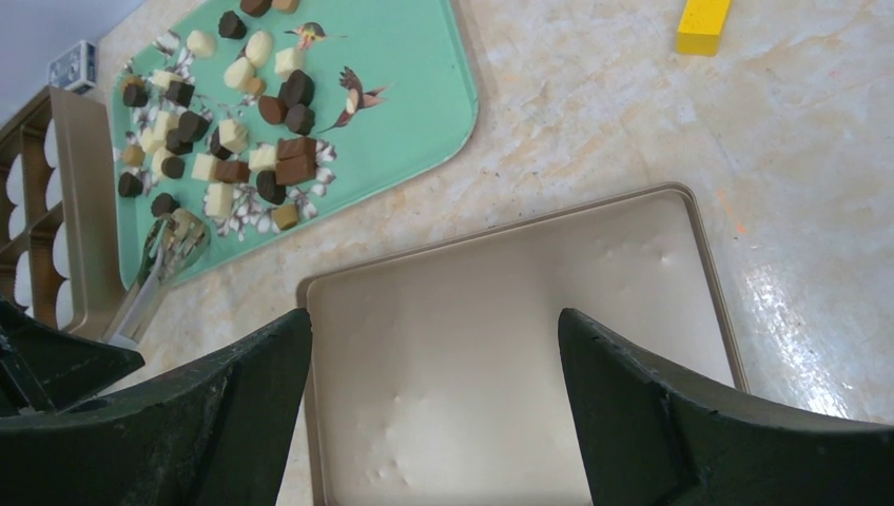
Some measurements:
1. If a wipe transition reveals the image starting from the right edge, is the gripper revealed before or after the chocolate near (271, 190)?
before
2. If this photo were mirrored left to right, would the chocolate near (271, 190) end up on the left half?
no
